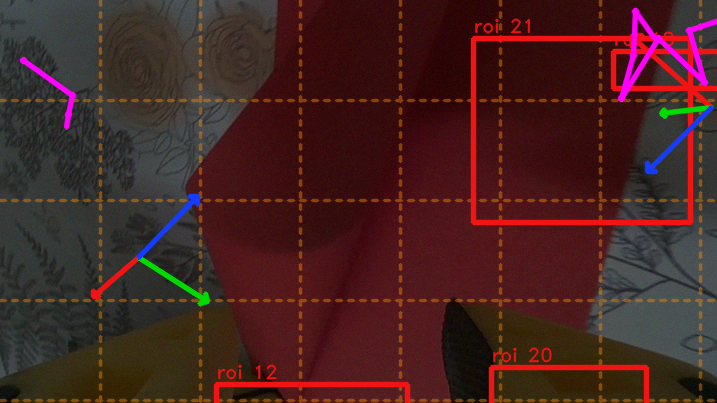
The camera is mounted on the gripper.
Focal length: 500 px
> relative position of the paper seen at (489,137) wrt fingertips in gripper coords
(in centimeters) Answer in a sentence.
To touch the paper seen at (489,137), the robot must shift its gripper 3.6 cm right, 1.9 cm up and 4.2 cm forward.
